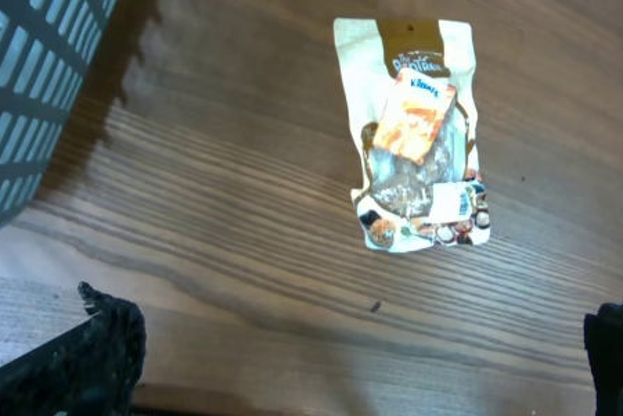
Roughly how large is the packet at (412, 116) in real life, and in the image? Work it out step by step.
Real size ≈ 22.1 cm
Opposite edges: (402, 21), (426, 247)
Apparent size = √((426 - 402)² + (247 - 21)²) = 227 px
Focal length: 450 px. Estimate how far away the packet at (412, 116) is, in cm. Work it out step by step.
Depth = focal length · real size / apparent size = 450 · 22.1 / 227 = 43.8 cm
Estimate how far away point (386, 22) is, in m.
0.436
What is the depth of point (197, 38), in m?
0.386
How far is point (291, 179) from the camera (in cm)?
41.5
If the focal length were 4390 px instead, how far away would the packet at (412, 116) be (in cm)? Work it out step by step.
Depth = focal length · real size / apparent size = 4390 · 22.1 / 227 = 427.4 cm
